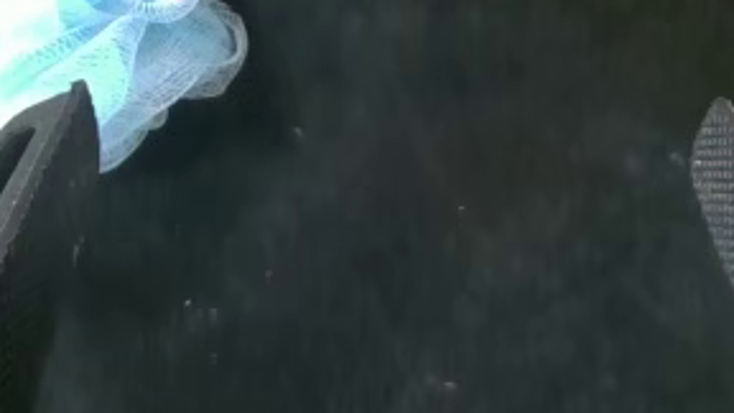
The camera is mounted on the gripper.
depth of the point at x=141, y=240 = 295 millimetres.
depth of the point at x=669, y=113 = 253 millimetres.
depth of the point at x=528, y=11 = 264 millimetres.
depth of the point at x=156, y=136 = 294 millimetres.
depth of the point at x=289, y=251 = 281 millimetres.
